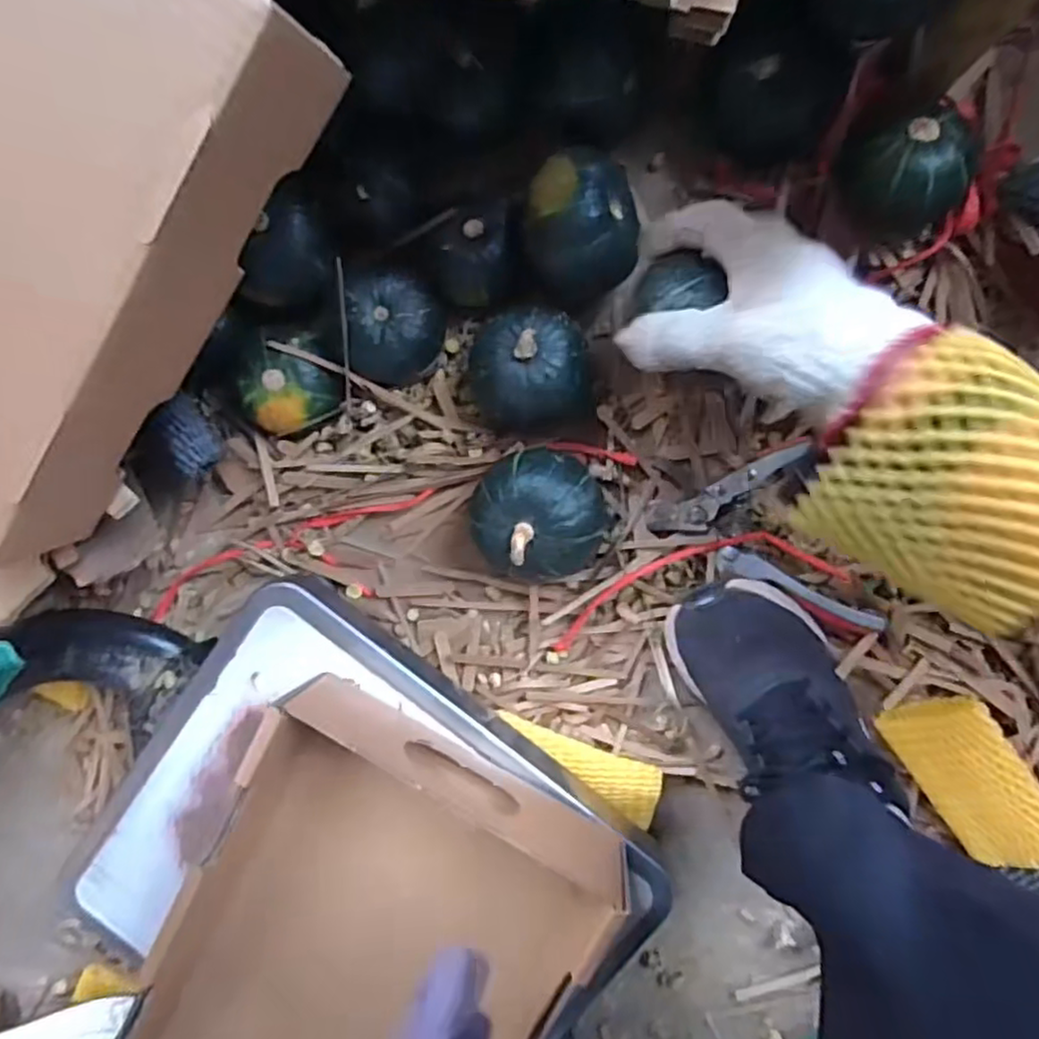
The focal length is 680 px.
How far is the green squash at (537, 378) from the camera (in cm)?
45.5
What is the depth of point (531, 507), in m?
0.43
